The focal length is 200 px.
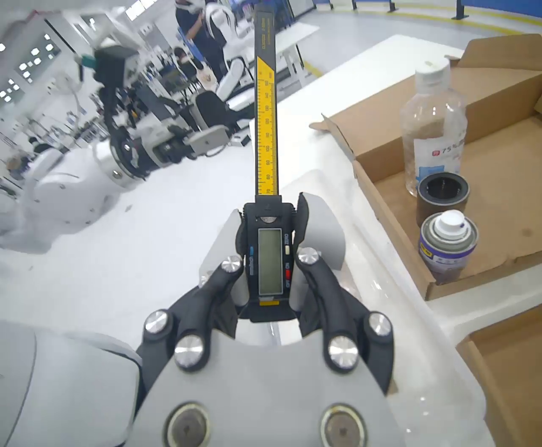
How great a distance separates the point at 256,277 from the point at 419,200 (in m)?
0.234

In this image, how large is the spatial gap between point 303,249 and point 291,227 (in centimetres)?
3.2

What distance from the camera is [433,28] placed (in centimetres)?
218.4

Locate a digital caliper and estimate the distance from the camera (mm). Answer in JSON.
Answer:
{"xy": [267, 126], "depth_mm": 127}

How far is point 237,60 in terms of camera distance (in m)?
2.009

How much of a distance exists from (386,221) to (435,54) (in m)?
0.553

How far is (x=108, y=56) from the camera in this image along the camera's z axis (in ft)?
0.644

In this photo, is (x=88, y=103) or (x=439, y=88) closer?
(x=439, y=88)

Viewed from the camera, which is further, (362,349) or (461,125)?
(461,125)

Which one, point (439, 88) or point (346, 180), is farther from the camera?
point (346, 180)

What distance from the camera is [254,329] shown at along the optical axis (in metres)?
0.312

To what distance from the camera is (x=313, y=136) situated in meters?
0.530

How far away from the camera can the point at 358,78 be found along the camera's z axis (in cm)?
59.3

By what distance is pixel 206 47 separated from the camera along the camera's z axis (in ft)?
7.741

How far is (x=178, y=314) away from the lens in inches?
2.90

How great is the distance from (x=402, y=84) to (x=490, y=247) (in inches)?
16.58

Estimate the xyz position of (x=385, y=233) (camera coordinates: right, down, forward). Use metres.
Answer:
(0.172, 0.026, 0.299)

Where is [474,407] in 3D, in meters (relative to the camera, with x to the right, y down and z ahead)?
(0.191, 0.180, 0.162)
